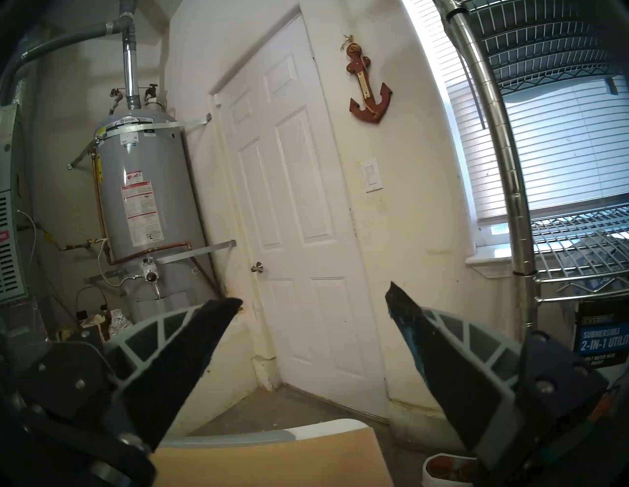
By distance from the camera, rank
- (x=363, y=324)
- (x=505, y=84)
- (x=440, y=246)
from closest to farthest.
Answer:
(x=505, y=84) < (x=440, y=246) < (x=363, y=324)

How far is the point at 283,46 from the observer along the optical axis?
105.3 cm

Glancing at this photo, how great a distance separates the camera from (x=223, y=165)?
152.9cm

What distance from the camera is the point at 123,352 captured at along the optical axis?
2.39 inches

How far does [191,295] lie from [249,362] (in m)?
0.624

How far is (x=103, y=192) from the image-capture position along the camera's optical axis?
134.8 centimetres

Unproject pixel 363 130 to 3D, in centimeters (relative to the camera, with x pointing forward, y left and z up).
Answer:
(85.7, -18.8, 39.3)

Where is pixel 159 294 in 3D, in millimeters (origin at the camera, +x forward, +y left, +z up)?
(1326, 904, -339)

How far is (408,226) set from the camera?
2.682 ft

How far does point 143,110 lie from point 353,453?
77.97 inches

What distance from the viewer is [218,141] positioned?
151.8 centimetres

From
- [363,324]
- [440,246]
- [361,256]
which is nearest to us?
[440,246]

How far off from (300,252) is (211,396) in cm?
110.2

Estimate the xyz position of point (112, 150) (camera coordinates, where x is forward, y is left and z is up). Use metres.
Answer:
(1.313, 1.262, 0.543)

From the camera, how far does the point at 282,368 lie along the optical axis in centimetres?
158.8

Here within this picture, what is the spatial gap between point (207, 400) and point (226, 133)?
169.8cm

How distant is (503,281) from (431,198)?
13.22 inches

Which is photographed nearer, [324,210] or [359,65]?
[359,65]

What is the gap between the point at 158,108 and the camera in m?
1.618

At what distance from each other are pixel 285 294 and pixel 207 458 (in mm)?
1115

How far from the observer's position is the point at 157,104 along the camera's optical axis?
5.356 ft

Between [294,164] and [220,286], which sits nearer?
[294,164]
